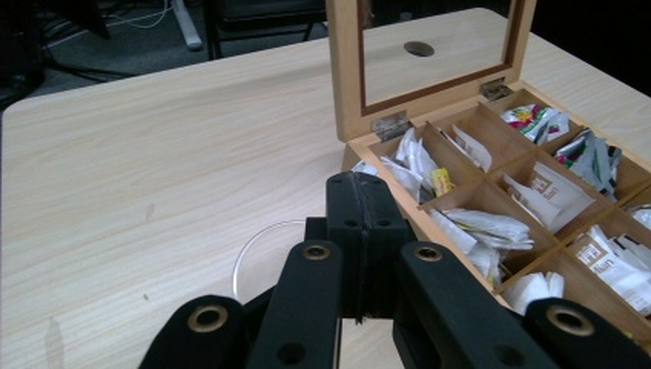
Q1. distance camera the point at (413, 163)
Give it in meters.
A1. 0.266

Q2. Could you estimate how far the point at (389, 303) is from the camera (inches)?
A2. 3.4

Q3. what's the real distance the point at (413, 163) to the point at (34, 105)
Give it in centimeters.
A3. 43.0

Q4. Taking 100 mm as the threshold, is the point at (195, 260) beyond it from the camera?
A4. Yes

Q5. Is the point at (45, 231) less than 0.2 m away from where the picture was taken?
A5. No

